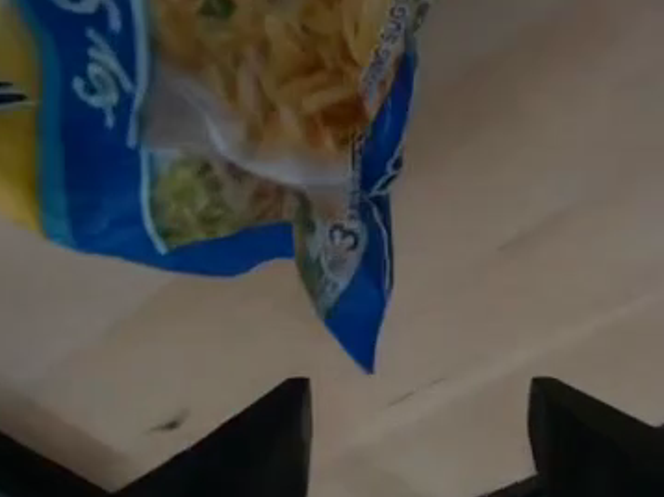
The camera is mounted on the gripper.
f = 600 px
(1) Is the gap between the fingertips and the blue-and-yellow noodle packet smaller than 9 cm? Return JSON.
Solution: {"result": true}
